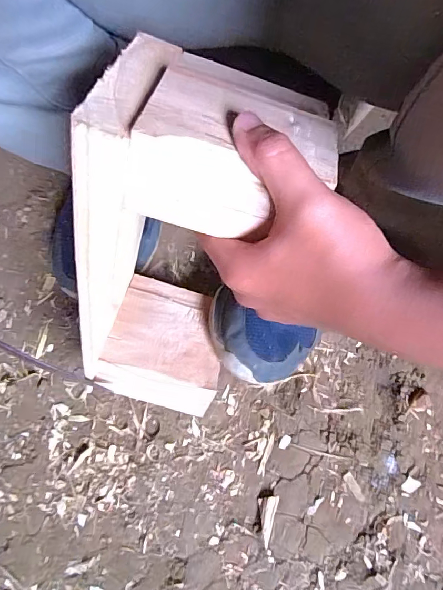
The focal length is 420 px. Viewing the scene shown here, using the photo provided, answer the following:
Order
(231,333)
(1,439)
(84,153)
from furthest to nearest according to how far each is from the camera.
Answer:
(1,439), (231,333), (84,153)

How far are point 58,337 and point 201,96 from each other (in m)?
0.33

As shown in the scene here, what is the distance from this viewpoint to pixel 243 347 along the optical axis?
376 millimetres

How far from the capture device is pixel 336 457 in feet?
1.46

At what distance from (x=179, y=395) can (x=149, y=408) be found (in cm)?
7.9

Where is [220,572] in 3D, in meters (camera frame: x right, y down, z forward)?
(-0.001, 0.269, 0.405)

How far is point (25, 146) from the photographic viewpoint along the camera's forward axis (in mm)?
316

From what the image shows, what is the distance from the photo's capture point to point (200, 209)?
232 millimetres

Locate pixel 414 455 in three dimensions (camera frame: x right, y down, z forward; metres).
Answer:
(0.206, 0.171, 0.447)

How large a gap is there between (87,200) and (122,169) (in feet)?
0.09

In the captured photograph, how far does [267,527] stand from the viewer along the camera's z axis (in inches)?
16.14

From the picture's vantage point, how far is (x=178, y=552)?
0.41 meters

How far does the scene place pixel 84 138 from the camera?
198mm

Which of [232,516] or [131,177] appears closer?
[131,177]

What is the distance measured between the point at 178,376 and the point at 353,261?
220mm

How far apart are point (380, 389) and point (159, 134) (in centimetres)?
38.6

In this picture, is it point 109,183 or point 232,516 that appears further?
point 232,516

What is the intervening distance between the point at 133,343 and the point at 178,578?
23.0 centimetres

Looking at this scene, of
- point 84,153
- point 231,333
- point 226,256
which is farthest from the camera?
point 231,333

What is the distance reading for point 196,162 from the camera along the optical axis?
0.21m

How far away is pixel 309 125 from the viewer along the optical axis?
240mm

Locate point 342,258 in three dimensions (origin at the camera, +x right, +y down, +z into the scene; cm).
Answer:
(5.8, -1.8, 20.1)
